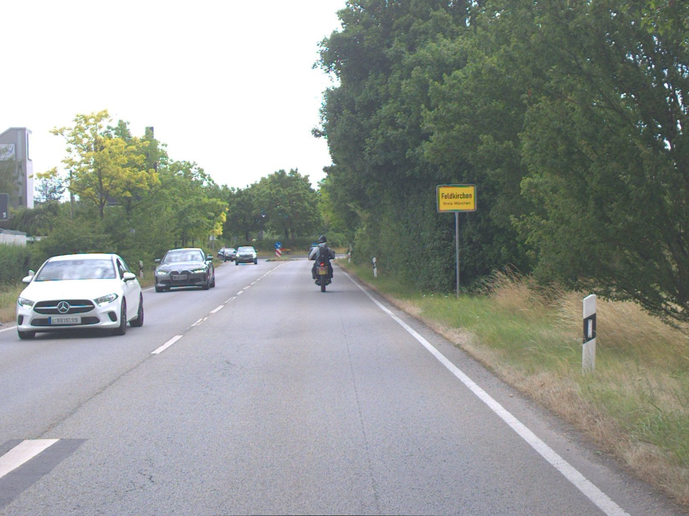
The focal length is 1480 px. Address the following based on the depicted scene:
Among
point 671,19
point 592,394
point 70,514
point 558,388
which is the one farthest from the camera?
point 558,388

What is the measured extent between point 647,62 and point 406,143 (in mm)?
22654

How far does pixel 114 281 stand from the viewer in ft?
84.1

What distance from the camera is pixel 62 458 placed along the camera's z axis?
10.2 metres

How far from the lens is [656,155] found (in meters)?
19.3

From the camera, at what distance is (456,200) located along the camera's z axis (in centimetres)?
3670

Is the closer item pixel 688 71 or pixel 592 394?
pixel 592 394

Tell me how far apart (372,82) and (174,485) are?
3775 centimetres

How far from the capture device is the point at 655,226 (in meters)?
18.8

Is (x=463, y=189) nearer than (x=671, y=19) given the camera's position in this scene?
No

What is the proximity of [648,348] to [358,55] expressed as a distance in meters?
28.1

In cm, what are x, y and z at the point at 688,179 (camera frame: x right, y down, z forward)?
(420, -95, 1810)

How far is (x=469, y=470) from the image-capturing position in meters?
9.83

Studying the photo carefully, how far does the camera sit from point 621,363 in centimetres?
1609

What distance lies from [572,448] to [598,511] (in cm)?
249

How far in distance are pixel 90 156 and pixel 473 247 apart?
25784 mm

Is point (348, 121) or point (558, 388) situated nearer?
point (558, 388)

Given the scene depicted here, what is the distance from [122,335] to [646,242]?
9.77m

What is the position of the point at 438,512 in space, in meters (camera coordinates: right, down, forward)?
(0.53, 1.42, 8.29)

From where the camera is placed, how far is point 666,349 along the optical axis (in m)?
17.3

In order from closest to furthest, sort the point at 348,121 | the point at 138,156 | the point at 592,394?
the point at 592,394, the point at 348,121, the point at 138,156

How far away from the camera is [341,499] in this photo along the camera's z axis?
864 cm

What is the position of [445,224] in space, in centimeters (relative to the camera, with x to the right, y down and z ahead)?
(272, -90, 3978)
